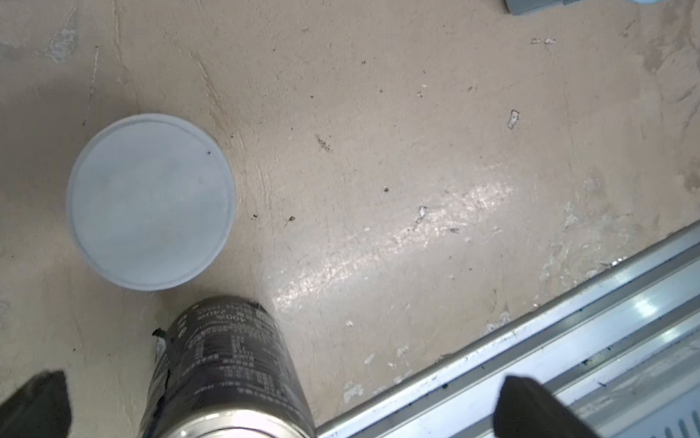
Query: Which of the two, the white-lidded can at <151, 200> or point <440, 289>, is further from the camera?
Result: Point <440, 289>.
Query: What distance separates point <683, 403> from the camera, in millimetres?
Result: 349 millimetres.
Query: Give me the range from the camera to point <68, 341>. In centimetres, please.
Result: 23.8 centimetres.
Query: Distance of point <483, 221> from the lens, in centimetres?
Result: 29.5 centimetres.
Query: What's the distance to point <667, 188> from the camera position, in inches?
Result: 12.9 inches.
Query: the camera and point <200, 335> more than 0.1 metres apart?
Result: Yes.
